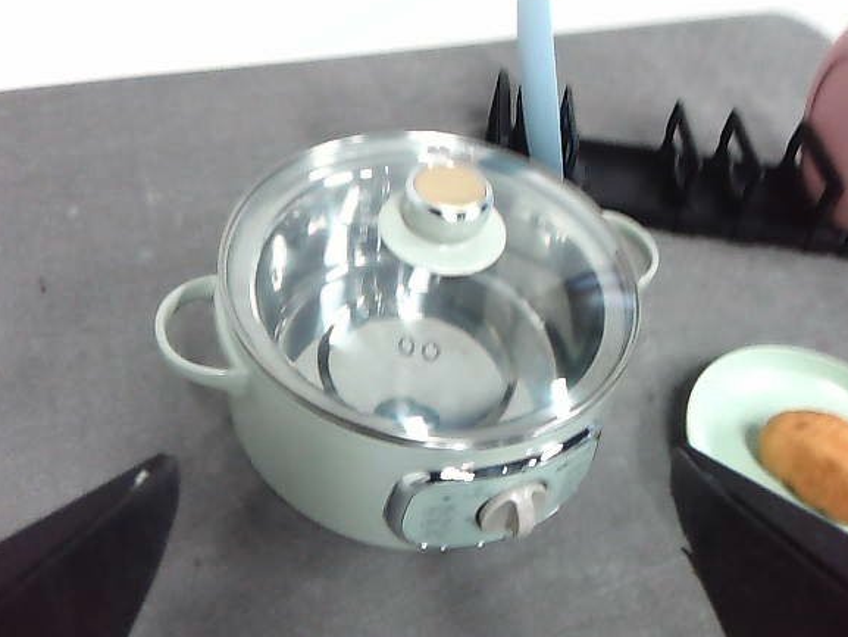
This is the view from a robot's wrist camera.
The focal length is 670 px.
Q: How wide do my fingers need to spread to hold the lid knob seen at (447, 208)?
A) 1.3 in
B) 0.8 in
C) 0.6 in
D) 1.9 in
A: D) 1.9 in
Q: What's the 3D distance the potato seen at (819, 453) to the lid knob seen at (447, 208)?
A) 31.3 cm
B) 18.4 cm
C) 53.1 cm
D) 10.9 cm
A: A) 31.3 cm
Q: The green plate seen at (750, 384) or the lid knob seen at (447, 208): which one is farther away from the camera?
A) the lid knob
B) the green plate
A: B) the green plate
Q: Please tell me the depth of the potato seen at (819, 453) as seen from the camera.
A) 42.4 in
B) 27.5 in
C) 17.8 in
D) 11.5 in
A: C) 17.8 in
